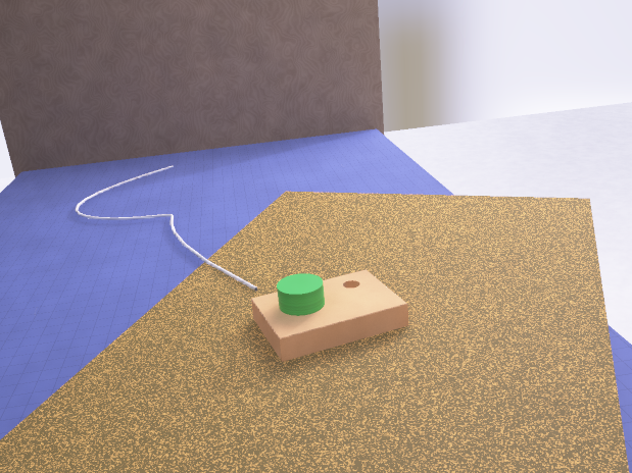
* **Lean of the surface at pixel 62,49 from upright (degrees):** 0 deg
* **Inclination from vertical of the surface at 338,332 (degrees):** 0 deg
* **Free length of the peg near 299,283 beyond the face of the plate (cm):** 1.6 centimeters
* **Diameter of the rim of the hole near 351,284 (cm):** 1.3 centimeters
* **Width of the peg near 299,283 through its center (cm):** 3.2 centimeters
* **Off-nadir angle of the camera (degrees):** 68 deg
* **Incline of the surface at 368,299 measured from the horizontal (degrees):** 0 deg
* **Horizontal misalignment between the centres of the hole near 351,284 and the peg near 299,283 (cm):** 4.5 centimeters
